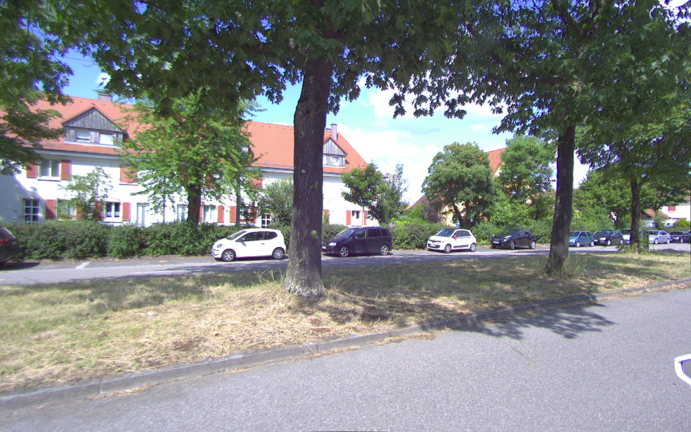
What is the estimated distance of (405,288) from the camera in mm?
7040

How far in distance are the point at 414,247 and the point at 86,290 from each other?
2089 cm

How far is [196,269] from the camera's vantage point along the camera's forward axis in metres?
13.2

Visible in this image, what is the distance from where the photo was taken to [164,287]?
716cm

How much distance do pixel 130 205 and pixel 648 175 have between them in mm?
31663

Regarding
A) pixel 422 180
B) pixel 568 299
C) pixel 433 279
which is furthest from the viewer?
pixel 422 180

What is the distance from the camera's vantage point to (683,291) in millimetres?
8052

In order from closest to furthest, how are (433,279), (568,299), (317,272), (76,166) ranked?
1. (317,272)
2. (568,299)
3. (433,279)
4. (76,166)

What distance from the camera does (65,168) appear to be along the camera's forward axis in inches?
992

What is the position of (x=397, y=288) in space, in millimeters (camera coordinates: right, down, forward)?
(998, 1345, 7118)

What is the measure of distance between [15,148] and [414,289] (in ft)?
66.2

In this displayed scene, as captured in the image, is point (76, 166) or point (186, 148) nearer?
point (186, 148)

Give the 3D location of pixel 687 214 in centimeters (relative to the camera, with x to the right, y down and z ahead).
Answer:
(6164, -73, 6438)

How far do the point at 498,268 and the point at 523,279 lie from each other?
7.78ft

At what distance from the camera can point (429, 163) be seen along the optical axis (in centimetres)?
3447

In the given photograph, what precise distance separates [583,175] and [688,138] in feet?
95.8

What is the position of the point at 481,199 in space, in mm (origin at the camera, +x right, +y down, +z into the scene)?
(11112, -1540, 29500)

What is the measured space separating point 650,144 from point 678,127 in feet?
15.1

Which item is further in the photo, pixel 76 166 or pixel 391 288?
pixel 76 166

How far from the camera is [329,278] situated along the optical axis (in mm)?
8809

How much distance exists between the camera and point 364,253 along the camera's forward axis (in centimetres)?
2153

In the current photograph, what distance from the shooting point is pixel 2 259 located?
41.7 ft

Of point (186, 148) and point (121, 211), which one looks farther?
point (121, 211)
